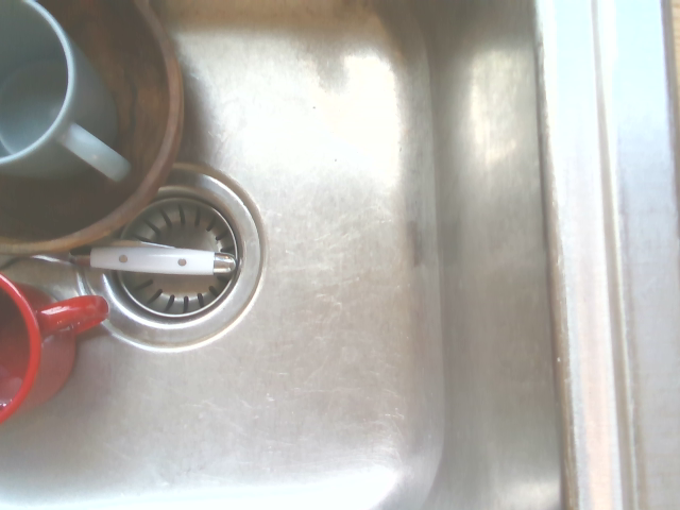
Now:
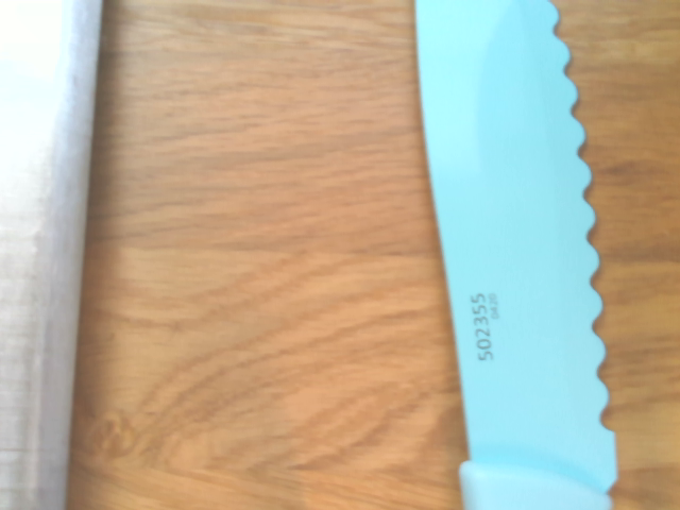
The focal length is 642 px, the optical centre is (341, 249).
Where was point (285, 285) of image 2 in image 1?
out of view
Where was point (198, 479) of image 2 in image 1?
out of view
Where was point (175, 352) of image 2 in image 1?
out of view
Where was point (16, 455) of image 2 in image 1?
out of view
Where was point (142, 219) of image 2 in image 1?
out of view
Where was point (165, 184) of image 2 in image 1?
out of view
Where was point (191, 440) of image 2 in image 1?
out of view
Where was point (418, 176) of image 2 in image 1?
out of view
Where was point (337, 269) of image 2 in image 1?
out of view
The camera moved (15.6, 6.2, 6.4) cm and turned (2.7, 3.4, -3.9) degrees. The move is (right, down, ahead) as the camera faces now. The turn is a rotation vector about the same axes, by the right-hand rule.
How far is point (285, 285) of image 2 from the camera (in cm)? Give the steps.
In image 1: out of view, so can't triangulate
Depth ~ 15.6 cm
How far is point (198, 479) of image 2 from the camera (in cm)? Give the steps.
In image 1: out of view, so can't triangulate
Depth ~ 15.1 cm
